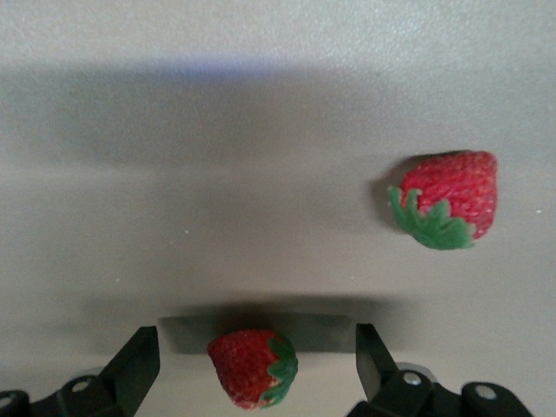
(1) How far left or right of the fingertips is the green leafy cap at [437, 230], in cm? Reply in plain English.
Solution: The arm's lateral step to align the jaws with the green leafy cap at [437, 230] is 5.8 cm to the right.
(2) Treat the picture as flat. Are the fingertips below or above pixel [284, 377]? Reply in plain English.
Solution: The fingertips appear above pixel [284, 377] in the picture.
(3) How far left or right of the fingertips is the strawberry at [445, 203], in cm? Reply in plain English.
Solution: The arm's lateral step to align the jaws with the strawberry at [445, 203] is 5.9 cm to the right.
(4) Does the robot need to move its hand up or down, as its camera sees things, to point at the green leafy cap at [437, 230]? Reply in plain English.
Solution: Seen from the hand camera, aiming at the green leafy cap at [437, 230] calls for a shift up.
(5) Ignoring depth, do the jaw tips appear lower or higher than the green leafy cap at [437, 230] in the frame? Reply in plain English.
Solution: In the frame, the jaw tips appear lower than the green leafy cap at [437, 230].
